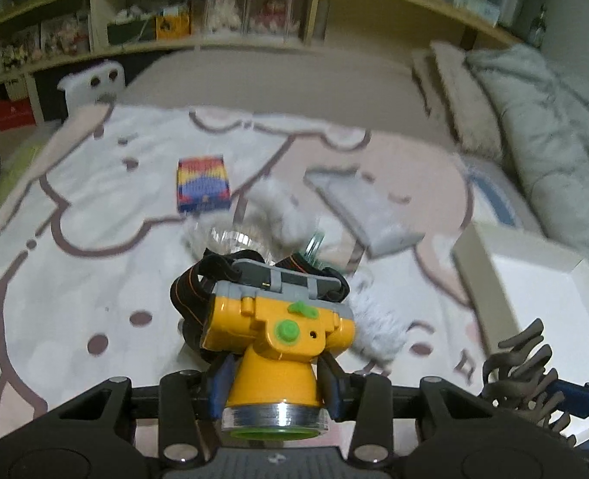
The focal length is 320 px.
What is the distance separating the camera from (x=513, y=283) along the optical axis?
0.356 m

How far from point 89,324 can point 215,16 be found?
3.344 feet

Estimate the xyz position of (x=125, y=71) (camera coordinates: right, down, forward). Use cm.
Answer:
(-54.8, -59.0, 86.9)

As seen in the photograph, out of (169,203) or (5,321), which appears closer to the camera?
(5,321)

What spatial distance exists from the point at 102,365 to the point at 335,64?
0.930 meters

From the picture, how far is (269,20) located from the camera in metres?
0.869

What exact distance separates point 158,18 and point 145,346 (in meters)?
1.062

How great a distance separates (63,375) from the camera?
0.189 metres

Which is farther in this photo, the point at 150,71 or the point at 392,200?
the point at 150,71

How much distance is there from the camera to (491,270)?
0.946ft

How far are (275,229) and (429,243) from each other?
202 millimetres

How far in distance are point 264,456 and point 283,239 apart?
24.9 centimetres

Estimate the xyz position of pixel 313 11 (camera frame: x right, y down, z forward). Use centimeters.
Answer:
(6.5, -69.0, 79.1)

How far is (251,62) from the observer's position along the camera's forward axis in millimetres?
765

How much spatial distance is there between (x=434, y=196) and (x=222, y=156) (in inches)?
12.16

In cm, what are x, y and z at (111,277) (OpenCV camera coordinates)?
(-17.0, 3.1, 26.5)

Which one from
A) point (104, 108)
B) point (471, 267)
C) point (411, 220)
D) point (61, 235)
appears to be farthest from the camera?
point (104, 108)

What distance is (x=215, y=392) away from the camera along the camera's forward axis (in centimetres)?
9.8

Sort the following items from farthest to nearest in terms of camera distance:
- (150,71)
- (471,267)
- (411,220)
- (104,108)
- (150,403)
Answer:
(150,71) → (104,108) → (411,220) → (471,267) → (150,403)

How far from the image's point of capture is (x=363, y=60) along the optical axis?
90.7cm

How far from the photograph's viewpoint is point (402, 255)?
0.358m

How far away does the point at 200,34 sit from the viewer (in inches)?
34.68

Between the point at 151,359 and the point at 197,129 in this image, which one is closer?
the point at 151,359
